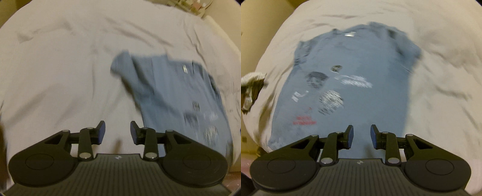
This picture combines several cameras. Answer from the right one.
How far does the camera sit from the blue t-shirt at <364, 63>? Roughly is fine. Maybe 12 in.
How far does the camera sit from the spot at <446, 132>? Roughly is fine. Maybe 8 in.
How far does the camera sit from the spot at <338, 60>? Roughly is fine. Maybe 14 in.
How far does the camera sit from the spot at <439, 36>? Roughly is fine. Maybe 10 in.
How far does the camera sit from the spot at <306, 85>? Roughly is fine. Maybe 13 in.
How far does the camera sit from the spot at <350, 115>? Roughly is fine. Maybe 10 in.
